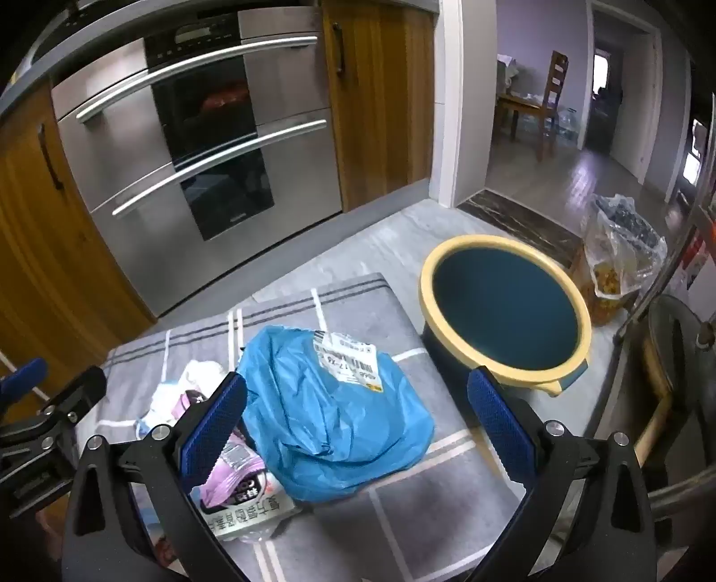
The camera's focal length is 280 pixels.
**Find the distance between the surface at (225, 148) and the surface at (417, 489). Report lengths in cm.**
63.2 centimetres.

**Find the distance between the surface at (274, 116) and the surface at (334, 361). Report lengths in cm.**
53.1 centimetres.

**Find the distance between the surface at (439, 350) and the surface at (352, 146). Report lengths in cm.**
59.6 centimetres.

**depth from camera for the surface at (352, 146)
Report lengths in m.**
0.666 metres.

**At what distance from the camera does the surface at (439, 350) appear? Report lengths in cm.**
31.5 centimetres.

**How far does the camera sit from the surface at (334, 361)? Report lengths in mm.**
242 millimetres.

